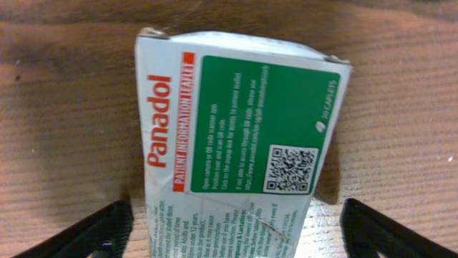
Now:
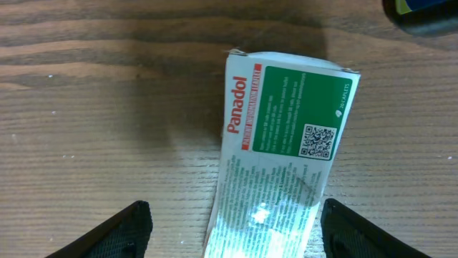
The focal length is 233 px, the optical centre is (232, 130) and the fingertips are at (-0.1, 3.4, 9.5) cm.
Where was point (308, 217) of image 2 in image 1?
out of view
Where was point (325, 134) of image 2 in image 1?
[301, 158]
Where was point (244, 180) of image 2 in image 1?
[182, 235]
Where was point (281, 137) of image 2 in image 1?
[235, 167]
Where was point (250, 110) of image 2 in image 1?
[182, 129]
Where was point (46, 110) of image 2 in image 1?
out of view
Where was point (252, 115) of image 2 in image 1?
[186, 137]
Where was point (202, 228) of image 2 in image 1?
out of view
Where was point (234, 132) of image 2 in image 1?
[159, 166]
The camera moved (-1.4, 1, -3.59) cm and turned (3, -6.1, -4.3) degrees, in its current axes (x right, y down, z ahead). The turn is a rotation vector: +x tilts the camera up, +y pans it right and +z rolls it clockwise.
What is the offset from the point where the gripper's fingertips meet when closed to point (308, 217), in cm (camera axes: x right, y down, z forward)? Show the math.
In image 1: out of view, so can't triangulate
Estimated depth ~ 10.4 cm
Right of the camera = (x - centre x) * depth / focal length = (308 - 232) * 10.4 / 233 = 3.4 cm
Down from the camera = (y - centre y) * depth / focal length = (217 - 130) * 10.4 / 233 = 3.9 cm
Offset = (right, down, depth) - fingertips = (3.4, 3.9, 10.4) - (-0.1, 3.4, 9.5) = (3.5, 0.5, 0.9) cm
Between the fingers? maybe
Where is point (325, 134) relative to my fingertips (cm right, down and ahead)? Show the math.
In image 1: (301, 158)
Lens distortion: small
With the camera's turn undone = (301, 158) rotated by (-3, 6.1, 4.3) degrees = (327, 178)
Disparity in y = 178 - 134 = 44 px
Pixels from centre = 178 - 130 = 48 px
Depth = (focal length * move down - pixels from centre * move ahead) / disparity = (233 * 1 - 48 * (-3.59)) / 44 = (233 - (-172.32)) / 44 = 405.32 / 44 = 9.2 cm
Right of the camera = (x - centre x) * depth / focal length = (325 - 232) * 9.2 / 233 = 3.7 cm
Down from the camera = (y - centre y) * depth / focal length = (134 - 130) * 9.2 / 233 = 0.2 cm
Offset = (right, down, depth) - fingertips = (3.7, 0.2, 9.2) - (-0.1, 3.4, 9.5) = (3.8, -3.2, -0.3) cm
Between the fingers? no
